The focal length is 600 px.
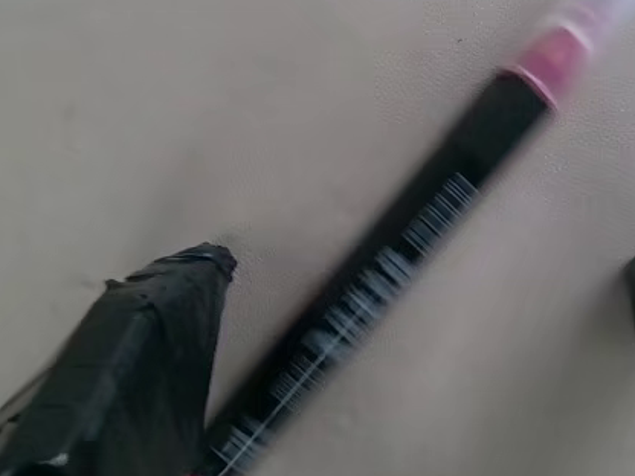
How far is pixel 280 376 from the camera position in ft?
0.33

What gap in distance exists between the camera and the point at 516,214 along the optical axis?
10.4cm

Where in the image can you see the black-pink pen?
[390, 269]

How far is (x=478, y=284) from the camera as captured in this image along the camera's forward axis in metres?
0.10

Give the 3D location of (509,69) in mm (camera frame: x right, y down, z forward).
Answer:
(34, -30, 101)

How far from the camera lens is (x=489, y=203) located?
0.343ft

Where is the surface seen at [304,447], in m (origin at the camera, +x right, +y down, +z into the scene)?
(-0.002, 0.037, 0.106)

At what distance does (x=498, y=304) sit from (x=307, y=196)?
0.129 feet

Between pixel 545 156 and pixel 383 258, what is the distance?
0.115ft

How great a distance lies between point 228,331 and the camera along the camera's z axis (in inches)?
4.26

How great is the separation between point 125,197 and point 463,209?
0.201ft

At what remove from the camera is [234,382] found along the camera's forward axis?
0.11 meters

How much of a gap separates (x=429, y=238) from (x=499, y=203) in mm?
16

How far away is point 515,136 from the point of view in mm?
98

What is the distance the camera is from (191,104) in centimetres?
11.1
